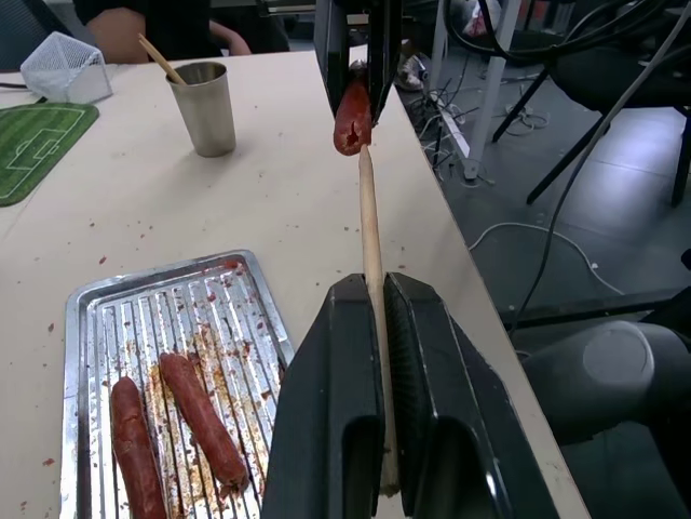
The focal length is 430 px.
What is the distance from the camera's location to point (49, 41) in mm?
624

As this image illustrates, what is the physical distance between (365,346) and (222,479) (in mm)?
193

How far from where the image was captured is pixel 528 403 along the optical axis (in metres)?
0.265

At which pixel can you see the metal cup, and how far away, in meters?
(205, 107), 0.447 meters

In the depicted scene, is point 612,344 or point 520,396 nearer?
point 520,396

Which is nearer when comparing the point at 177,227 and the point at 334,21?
the point at 334,21

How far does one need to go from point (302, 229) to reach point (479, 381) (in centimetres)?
33.4

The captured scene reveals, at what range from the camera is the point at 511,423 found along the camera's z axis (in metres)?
0.060

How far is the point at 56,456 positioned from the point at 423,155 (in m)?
0.420

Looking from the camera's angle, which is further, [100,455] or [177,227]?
[177,227]

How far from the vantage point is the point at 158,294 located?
328 millimetres

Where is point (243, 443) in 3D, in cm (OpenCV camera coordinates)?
(-5.7, 10.4, 24.3)

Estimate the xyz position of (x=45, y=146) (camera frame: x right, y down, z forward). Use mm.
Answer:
(-357, -139, 509)

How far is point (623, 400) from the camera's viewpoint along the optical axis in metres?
0.399

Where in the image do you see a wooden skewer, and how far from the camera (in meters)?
(369,239), 0.107 meters

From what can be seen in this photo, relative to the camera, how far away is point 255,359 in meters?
0.285

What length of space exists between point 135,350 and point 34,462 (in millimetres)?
81

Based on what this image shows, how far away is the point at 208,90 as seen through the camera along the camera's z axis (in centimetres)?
43.6

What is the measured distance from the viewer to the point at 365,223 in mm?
114
